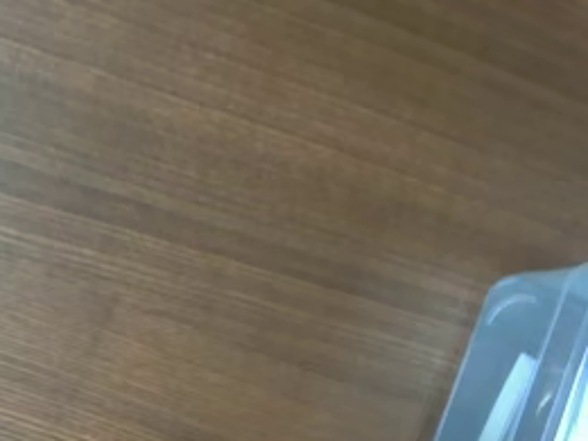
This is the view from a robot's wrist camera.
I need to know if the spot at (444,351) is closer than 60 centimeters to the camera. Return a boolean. true
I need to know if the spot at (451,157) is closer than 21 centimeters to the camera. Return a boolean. false
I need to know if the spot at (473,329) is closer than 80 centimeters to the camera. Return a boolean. true
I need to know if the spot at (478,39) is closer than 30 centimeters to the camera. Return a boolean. false
